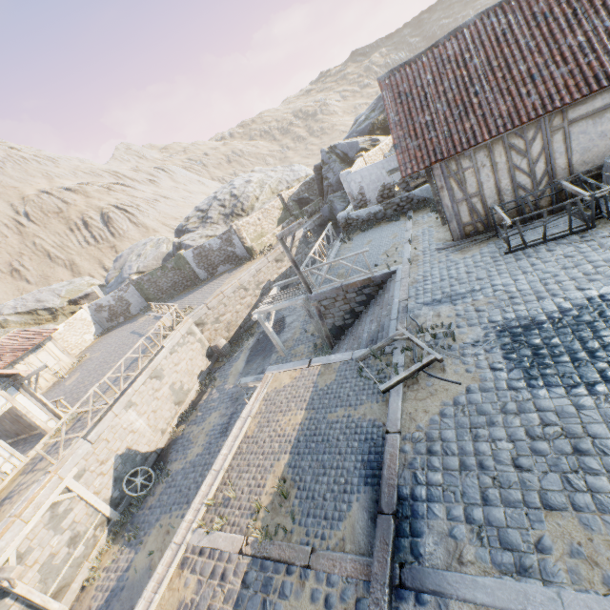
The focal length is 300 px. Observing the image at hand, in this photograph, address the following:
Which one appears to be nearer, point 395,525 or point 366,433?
point 395,525

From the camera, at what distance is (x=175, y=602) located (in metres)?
5.19

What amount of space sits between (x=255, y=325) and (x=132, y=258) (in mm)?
19321

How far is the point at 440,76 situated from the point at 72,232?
6320cm

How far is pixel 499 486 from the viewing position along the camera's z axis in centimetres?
436

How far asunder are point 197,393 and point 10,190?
243ft

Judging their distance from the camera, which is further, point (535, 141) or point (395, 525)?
point (535, 141)

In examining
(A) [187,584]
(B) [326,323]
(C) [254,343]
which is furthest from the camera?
(C) [254,343]

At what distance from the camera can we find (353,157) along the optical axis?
25250mm

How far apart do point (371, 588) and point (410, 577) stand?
54 centimetres

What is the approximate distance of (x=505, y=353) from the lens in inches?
243

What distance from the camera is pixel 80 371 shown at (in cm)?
2219

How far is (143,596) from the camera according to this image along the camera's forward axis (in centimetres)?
548

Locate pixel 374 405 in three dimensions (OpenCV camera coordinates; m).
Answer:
(1.52, 2.21, 6.71)

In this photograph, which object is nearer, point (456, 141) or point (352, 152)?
point (456, 141)

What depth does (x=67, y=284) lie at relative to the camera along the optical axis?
1330 inches

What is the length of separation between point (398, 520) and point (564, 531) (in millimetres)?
2024

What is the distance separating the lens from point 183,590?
5305mm

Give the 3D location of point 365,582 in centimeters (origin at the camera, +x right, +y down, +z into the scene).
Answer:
(83, 381, 419)

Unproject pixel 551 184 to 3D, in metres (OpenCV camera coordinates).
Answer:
(7.20, -3.52, 8.91)

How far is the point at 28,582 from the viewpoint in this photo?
953 centimetres

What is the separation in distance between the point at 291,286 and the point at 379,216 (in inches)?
394

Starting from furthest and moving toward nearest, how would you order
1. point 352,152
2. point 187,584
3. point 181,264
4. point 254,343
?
1. point 181,264
2. point 352,152
3. point 254,343
4. point 187,584
